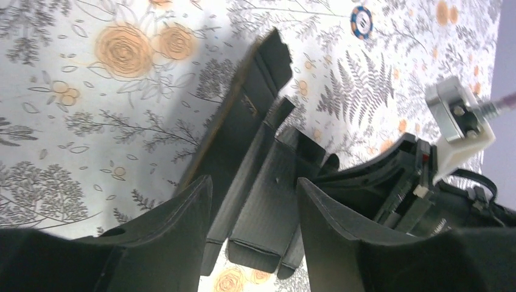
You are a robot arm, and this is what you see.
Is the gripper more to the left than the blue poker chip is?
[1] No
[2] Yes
[2] Yes
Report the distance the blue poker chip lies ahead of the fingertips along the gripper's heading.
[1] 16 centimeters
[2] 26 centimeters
[2] 26 centimeters
